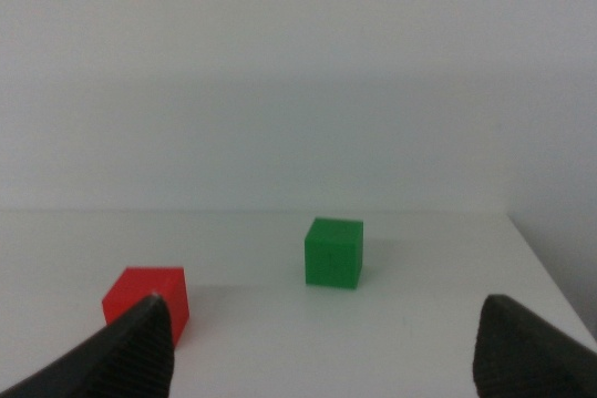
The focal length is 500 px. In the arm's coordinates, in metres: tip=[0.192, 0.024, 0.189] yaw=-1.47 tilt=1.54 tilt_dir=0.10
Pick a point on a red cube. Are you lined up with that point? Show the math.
Red cube: pixel (152, 281)
Spot straight below the gripper: below the picture
Error right in the picture ≈ -0.127 m
Error up in the picture ≈ 0.261 m
Picture right, in the arm's axes = (cos(yaw), sin(yaw)) = (cos(-1.47), sin(-1.47)) = (0.101, -0.995)
Picture up, in the arm's axes = (-sin(yaw), cos(yaw)) = (0.995, 0.101)
Move = error right × picture right + error up × picture up = -0.127 × (0.101, -0.995) + 0.261 × (0.995, 0.101) = (0.247, 0.153) m
New position = tip + move = (0.192, 0.024) + (0.247, 0.153) = (0.439, 0.177) m
Distance to move = √(0.247² + 0.153²) = 0.291 m
Lined up (within 0.02 m)? 0.291 ≥ 0.02, so no
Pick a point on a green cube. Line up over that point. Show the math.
Green cube: pixel (335, 252)
Spot straight below the gripper: below the picture
Error right in the picture ≈ 0.028 m
Error up in the picture ≈ 0.324 m
Picture right, in the arm's axes = (cos(yaw), sin(yaw)) = (cos(-1.47), sin(-1.47)) = (0.101, -0.995)
Picture up, in the arm's axes = (-sin(yaw), cos(yaw)) = (0.995, 0.101)
Move = error right × picture right + error up × picture up = 0.028 × (0.101, -0.995) + 0.324 × (0.995, 0.101) = (0.325, 0.005) m
New position = tip + move = (0.192, 0.024) + (0.325, 0.005) = (0.517, 0.029) m
Distance to move = √(0.325² + 0.005²) = 0.325 m
Lined up before moving (within 0.02 m)? 0.325 ≥ 0.02, so no
